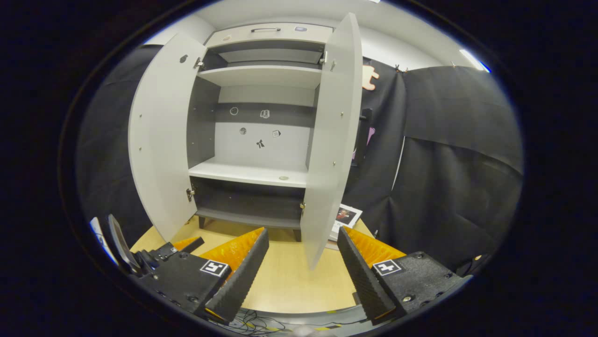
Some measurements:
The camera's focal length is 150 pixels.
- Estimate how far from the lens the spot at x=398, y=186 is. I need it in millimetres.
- 1038 mm.
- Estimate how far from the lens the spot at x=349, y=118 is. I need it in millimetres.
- 209 mm.
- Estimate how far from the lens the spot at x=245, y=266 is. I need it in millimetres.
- 77 mm.
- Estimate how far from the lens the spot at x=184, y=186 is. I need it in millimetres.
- 444 mm.
